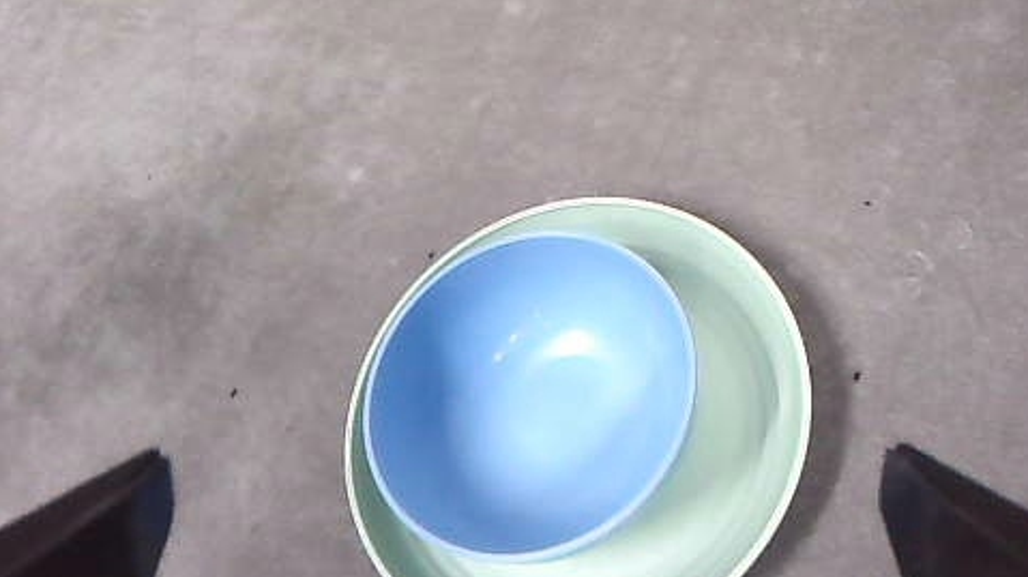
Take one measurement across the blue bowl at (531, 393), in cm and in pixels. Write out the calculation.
Actual span ≈ 13.2 cm
Opposite edges: (530, 237), (530, 558)
Apparent span = 558 - 237 = 321 px
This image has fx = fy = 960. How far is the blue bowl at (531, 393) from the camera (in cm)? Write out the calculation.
Distance = focal length · actual span / apparent span = 960 · 13.2 / 321 = 39.5 cm
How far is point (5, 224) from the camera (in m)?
0.62
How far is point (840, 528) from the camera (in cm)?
36.5
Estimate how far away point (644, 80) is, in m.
0.51
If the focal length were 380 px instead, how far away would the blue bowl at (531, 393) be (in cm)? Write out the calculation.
Distance = focal length · actual span / apparent span = 380 · 13.2 / 321 = 15.6 cm
